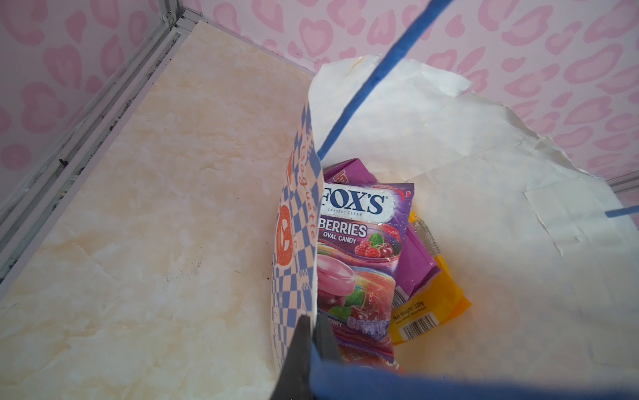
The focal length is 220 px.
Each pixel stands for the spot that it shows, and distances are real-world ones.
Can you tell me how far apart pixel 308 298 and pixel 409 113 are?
169 mm

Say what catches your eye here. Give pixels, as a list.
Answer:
- yellow packet [435,304]

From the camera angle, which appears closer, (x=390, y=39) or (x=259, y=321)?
(x=259, y=321)

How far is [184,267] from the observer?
0.299 meters

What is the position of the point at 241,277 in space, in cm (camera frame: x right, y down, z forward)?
(-10.1, 10.3, 31.7)

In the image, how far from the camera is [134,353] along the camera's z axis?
0.833ft

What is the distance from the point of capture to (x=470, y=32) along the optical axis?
421 mm

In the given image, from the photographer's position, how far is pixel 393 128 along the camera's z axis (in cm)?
21.5

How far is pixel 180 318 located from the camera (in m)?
0.278

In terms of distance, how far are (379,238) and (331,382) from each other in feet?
0.561

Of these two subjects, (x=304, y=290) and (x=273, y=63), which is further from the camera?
(x=273, y=63)

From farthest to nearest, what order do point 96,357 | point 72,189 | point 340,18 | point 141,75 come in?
point 340,18 > point 141,75 > point 72,189 > point 96,357

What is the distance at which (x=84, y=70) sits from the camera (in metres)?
0.349

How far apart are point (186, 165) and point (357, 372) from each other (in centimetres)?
36.5

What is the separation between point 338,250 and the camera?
0.226m

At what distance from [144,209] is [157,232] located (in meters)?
0.036

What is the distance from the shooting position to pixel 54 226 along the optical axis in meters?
0.271

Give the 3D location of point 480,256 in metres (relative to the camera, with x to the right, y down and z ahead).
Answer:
(0.190, 0.060, 0.252)
